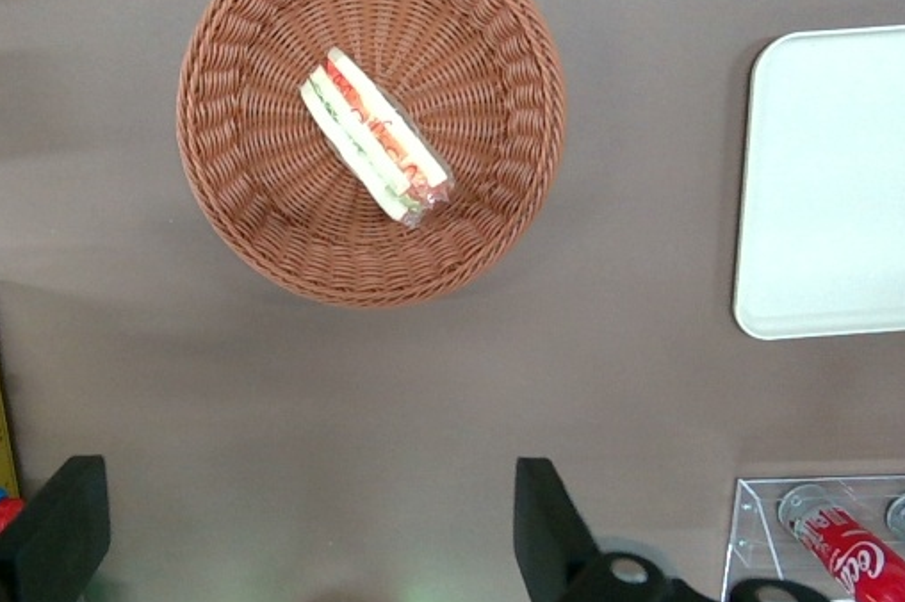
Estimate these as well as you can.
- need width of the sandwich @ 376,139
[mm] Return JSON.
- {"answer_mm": 53}
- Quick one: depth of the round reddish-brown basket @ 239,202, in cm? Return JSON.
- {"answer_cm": 56.0}
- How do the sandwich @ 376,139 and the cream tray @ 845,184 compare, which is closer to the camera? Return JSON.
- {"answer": "sandwich"}
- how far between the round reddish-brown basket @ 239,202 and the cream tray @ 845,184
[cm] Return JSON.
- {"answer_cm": 51.5}
